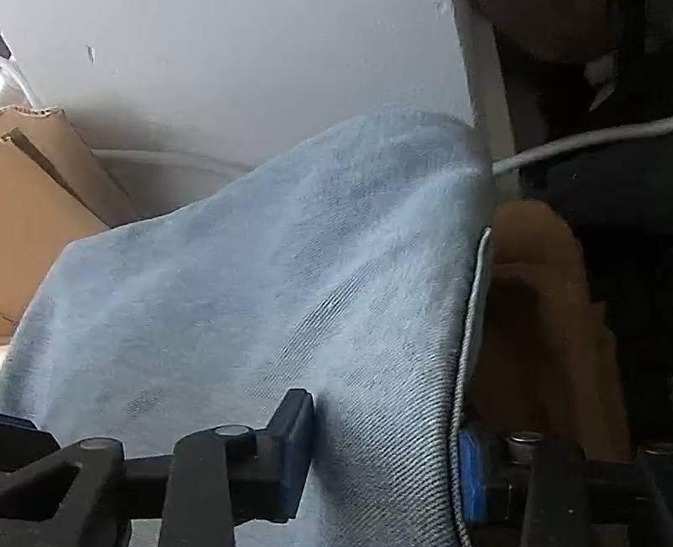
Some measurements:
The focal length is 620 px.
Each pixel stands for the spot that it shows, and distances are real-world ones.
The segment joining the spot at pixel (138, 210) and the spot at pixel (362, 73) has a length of 16.0 cm.
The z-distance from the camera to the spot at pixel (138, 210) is 36.0 cm.
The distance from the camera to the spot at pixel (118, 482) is 8.1 cm.
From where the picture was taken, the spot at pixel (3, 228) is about 36.0 cm away.
